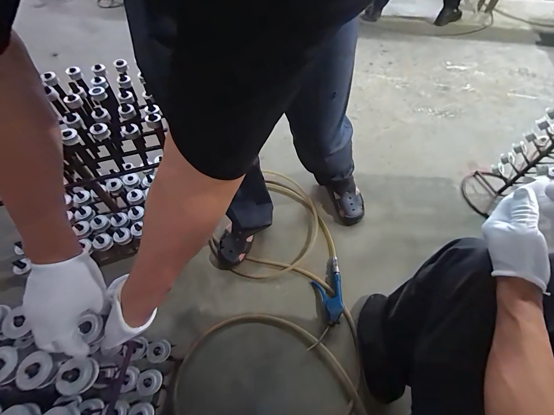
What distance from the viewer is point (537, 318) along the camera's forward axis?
326mm

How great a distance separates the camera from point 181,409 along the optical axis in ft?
2.063

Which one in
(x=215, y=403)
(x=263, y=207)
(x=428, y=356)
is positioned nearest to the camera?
(x=428, y=356)

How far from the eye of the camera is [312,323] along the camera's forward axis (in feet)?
2.478

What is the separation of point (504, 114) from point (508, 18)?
1.087 metres

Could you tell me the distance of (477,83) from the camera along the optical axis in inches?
56.31

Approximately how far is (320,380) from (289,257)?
13.42 inches

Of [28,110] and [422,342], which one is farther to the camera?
[422,342]

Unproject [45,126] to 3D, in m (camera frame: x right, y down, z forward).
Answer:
(-0.281, -0.099, 0.330)

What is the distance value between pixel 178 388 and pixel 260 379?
0.650 feet

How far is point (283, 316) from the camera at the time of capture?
2.509 feet

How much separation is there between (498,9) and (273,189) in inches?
83.77

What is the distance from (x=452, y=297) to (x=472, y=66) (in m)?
1.655

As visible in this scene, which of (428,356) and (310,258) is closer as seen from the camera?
(428,356)

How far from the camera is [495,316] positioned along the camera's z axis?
0.353m

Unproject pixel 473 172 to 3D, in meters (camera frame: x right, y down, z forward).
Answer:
(0.761, -0.133, 1.054)

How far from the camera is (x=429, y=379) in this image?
1.311 feet

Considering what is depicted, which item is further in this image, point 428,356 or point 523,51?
point 523,51

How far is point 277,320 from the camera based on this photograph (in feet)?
2.488

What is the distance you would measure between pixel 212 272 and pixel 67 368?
1.561ft

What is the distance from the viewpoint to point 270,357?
71.3cm

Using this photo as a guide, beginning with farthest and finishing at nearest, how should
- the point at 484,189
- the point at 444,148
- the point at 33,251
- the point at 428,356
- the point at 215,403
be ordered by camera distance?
the point at 444,148 > the point at 484,189 > the point at 215,403 > the point at 428,356 > the point at 33,251

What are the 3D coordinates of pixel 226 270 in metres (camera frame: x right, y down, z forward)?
(-0.155, 0.196, 0.847)
